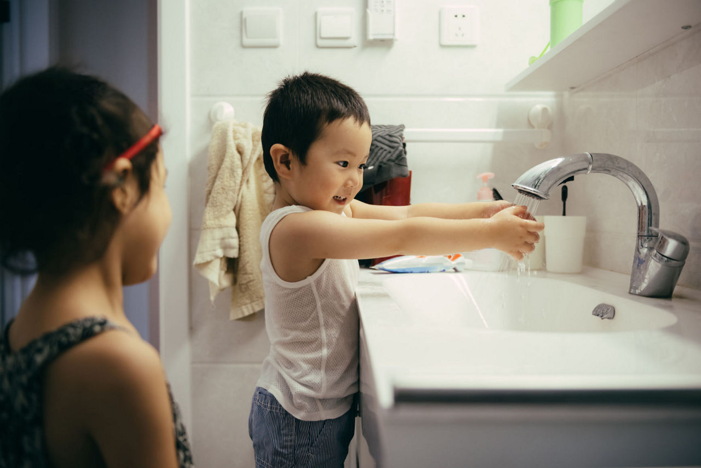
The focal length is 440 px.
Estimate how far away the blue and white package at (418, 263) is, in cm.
100.5
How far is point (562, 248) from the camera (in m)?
0.993
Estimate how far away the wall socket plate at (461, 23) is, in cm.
119.4
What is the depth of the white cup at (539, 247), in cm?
105.7
